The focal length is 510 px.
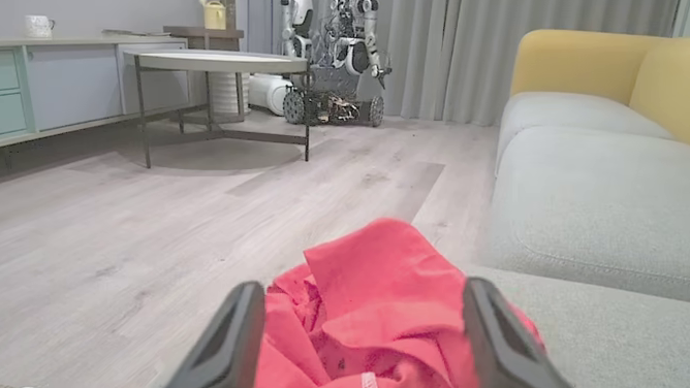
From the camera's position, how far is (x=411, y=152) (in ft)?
9.199

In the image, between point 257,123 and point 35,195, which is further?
point 257,123

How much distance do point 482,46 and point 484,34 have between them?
8.2 centimetres

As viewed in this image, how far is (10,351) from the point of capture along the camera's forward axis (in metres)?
0.954

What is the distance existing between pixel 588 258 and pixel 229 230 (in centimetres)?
113.4

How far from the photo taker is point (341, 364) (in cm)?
24.9

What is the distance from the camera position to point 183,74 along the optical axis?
2838mm

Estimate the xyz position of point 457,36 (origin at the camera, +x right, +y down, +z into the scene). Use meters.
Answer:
(0.800, -1.114, 3.721)

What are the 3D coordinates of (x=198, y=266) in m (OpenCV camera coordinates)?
(-0.383, 0.193, 1.325)

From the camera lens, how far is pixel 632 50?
261.1cm

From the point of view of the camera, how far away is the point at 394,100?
3958 mm

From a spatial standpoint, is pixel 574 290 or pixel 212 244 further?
pixel 212 244

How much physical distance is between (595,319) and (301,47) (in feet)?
11.496

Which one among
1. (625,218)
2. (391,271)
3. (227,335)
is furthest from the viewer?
(625,218)

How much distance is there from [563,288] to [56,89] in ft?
7.109

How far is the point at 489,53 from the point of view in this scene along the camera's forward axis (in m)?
3.684

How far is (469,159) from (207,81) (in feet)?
5.092

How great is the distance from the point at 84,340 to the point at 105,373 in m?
0.135

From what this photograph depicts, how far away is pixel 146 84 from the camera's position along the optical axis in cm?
256.3

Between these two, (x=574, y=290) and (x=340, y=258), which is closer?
(x=340, y=258)

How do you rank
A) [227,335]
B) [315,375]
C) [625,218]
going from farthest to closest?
[625,218] > [315,375] > [227,335]

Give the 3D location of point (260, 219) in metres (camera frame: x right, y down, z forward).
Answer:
(-0.276, 0.086, 1.673)

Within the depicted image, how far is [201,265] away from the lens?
133.7 cm
